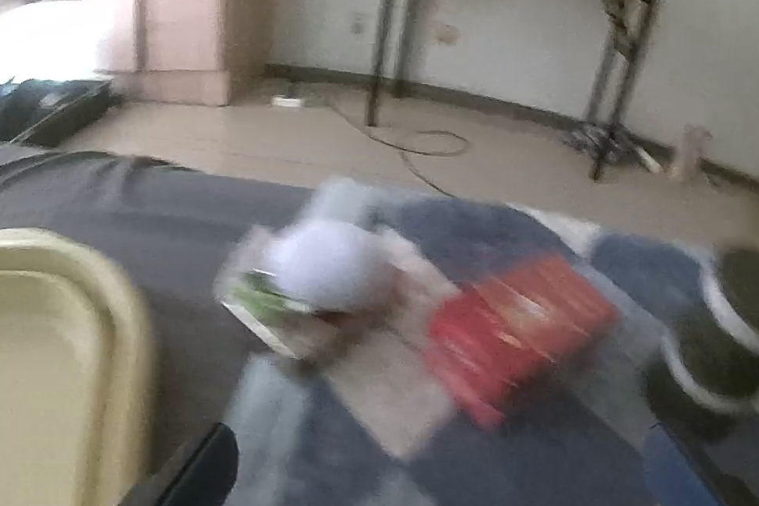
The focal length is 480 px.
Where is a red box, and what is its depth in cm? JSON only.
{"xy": [497, 338], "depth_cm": 19.5}
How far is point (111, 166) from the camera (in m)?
0.306
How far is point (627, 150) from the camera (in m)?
1.586
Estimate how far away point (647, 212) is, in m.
1.350
